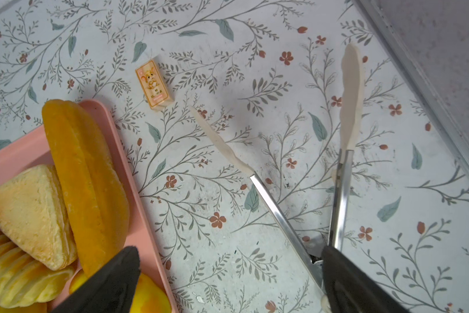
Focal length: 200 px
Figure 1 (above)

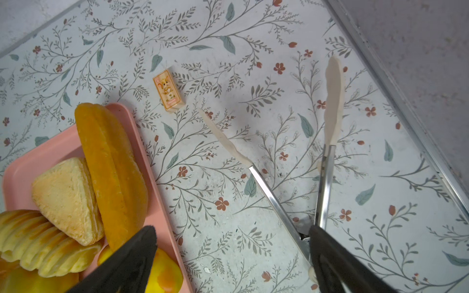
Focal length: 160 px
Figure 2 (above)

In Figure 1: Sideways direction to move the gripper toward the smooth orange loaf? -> left
